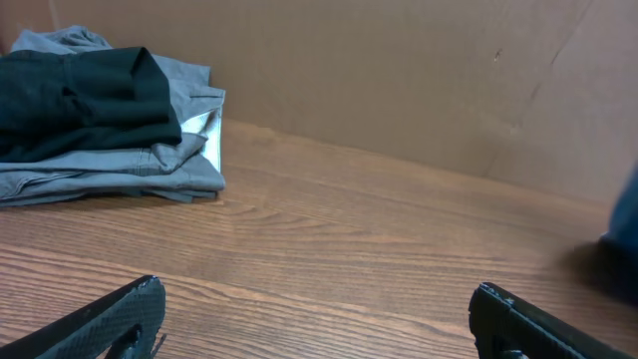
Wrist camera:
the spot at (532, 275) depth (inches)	16.2
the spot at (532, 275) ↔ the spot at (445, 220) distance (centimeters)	12.6
